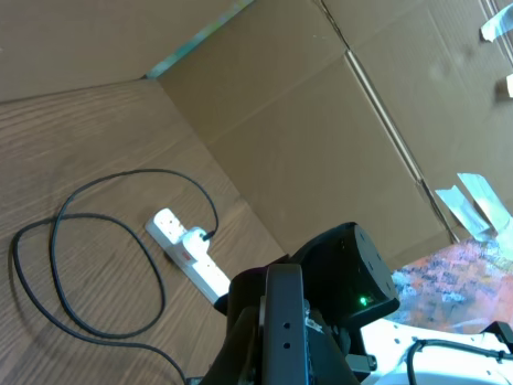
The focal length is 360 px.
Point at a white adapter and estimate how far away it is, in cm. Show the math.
Location: (182, 243)
Endpoints: (178, 265), (206, 240)
Size in pixels = √((206 − 178)² + (265 − 240)²) = 38 px
True size ≈ 6.6 cm
Distance from the camera = focal length × true size / size in pixels = 360 × 6.6 / 38 = 62.5 cm
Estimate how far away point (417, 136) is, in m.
0.895
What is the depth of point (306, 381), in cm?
6.9
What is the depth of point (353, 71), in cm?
85.4
